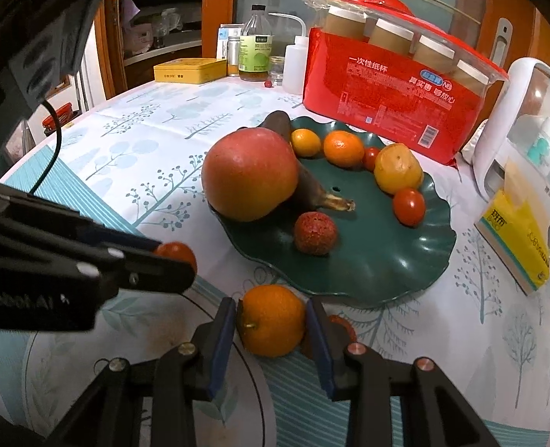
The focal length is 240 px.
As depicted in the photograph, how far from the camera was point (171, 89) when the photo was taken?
17.24 inches

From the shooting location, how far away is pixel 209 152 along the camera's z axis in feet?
0.492

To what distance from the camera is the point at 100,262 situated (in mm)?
62

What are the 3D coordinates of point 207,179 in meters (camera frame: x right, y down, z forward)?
(-0.043, -0.029, 0.147)

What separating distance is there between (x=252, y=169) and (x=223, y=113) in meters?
0.256

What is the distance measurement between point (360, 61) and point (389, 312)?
1.035ft

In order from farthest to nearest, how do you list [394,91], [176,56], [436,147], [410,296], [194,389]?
1. [176,56]
2. [436,147]
3. [394,91]
4. [410,296]
5. [194,389]

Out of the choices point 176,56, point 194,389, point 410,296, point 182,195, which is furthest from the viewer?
point 176,56

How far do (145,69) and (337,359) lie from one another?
5.128 ft

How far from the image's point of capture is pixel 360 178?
24.3 centimetres

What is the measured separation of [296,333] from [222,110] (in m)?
0.351

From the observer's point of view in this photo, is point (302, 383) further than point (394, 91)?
No

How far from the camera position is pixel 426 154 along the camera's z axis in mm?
326

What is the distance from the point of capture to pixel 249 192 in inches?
5.48

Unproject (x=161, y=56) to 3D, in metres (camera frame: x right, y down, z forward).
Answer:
(-0.684, -1.052, 1.064)

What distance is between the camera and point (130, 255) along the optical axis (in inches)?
3.39

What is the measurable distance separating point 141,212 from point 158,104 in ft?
0.973

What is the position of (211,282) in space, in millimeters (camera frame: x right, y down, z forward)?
(-44, 40, 155)

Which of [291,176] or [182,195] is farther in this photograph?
[182,195]

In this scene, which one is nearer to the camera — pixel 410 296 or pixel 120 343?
pixel 120 343

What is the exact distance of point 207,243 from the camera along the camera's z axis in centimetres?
17.6

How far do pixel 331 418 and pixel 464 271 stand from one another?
0.635ft

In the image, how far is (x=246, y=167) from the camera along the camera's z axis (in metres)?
0.137
